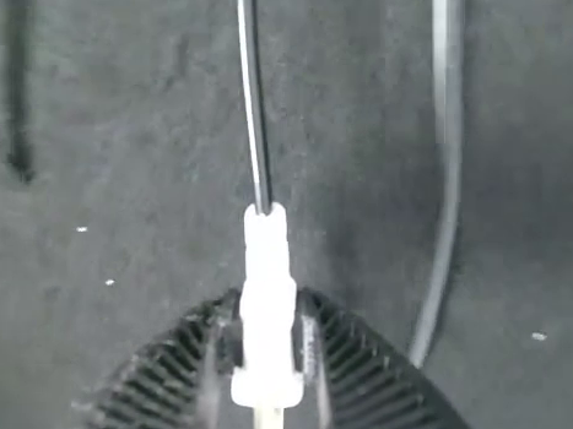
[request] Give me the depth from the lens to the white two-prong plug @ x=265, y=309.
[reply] About 4.8 inches.
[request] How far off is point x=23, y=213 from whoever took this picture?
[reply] I'd say 5.7 inches.
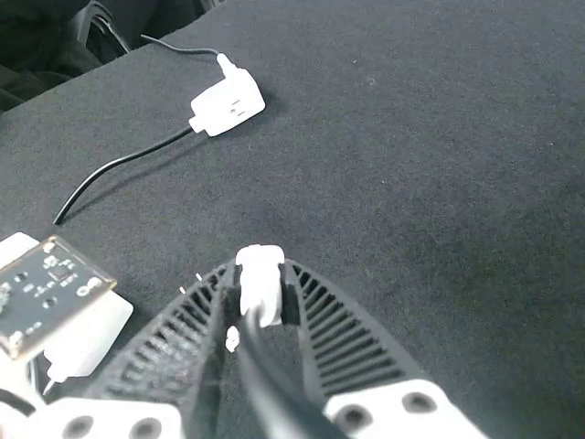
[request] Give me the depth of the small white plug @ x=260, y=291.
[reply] About 4.8 inches.
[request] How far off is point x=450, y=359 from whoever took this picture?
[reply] I'd say 7.8 inches.
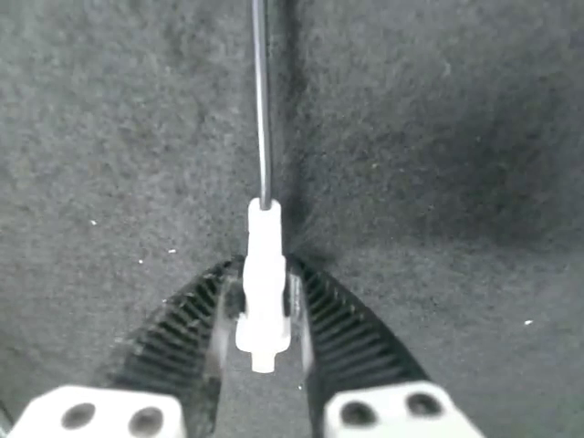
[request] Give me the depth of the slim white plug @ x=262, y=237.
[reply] About 4.4 inches.
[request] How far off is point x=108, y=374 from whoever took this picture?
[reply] I'd say 3.3 inches.
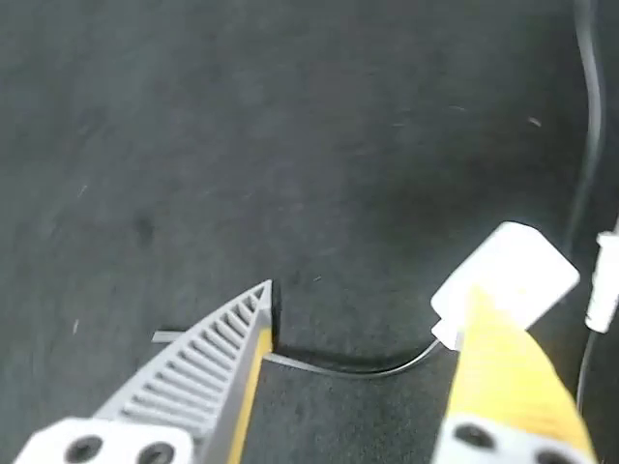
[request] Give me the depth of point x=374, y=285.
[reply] About 7.5 inches.
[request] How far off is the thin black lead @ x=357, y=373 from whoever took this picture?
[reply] I'd say 7.6 inches.
